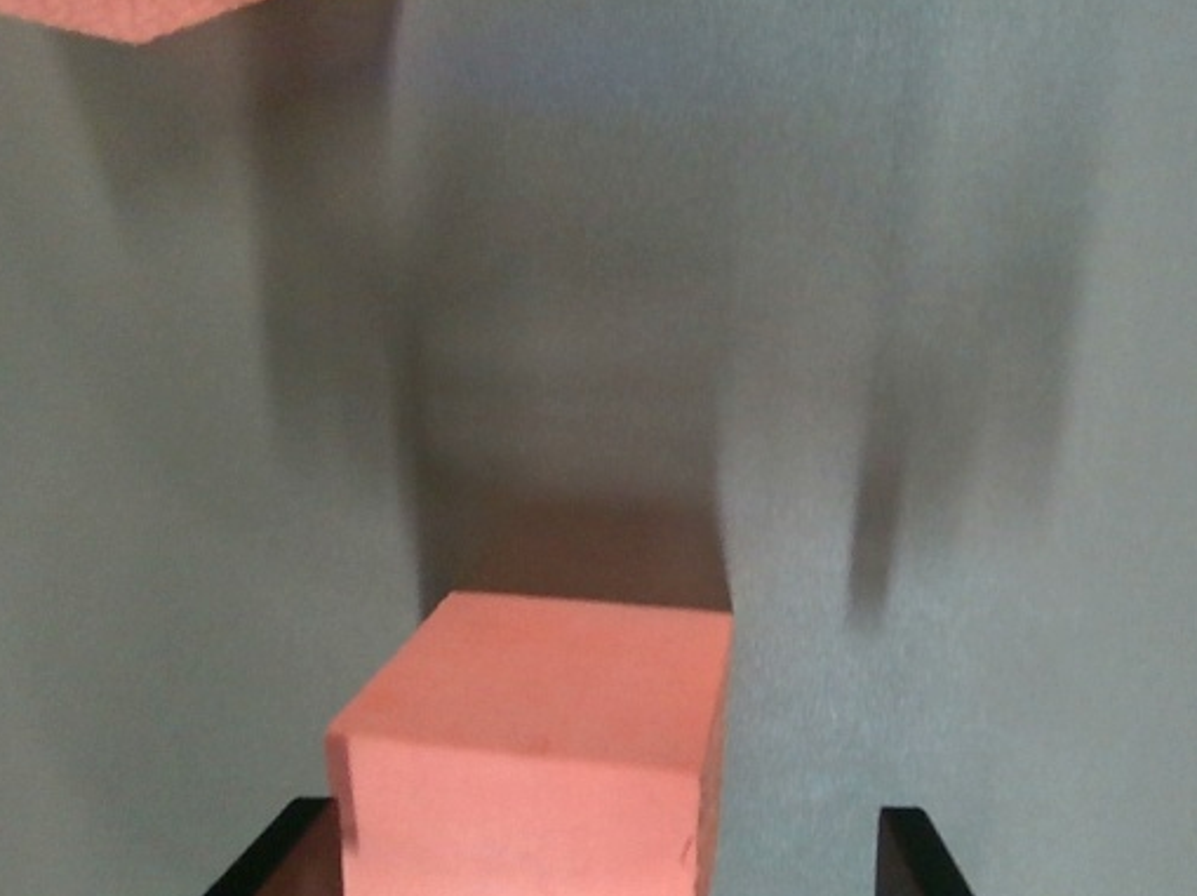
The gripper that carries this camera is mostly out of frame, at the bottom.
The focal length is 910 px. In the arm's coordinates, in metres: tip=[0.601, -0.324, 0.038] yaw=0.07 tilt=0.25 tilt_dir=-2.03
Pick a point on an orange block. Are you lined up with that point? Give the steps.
Orange block: pixel (532, 840)
Where the gripper would land: (611, 853)
Error right in the picture ~ -0.009 m
Error up in the picture ~ 0.016 m
Picture right, in the arm's axes = (cos(yaw), sin(yaw)) = (cos(0.07), sin(0.07)) = (0.998, 0.070)
Picture up, in the arm's axes = (-sin(yaw), cos(yaw)) = (-0.070, 0.998)
Move = error right * picture right + error up * picture up = -0.009 * (0.998, 0.070) + 0.016 * (-0.070, 0.998) = (-0.010, 0.015) m
Goal = tip + move = (0.601, -0.324) + (-0.010, 0.015) = (0.591, -0.309) m
Length of the move = sqrt((-0.010)**2 + 0.015**2) = 0.018 m
Lined up (within 0.02 m)? 0.018 < 0.02, so yes
